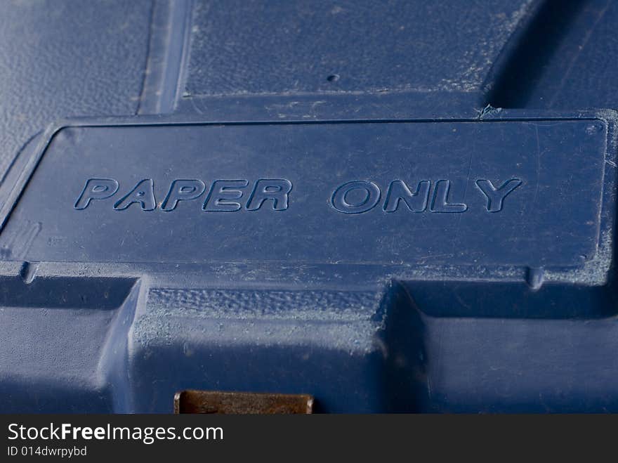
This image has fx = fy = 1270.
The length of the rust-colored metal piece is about 7 centimetres.
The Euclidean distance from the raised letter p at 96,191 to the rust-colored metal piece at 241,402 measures 16 centimetres.
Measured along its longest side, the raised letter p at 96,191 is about 3 centimetres.
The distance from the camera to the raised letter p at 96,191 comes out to 71 centimetres.
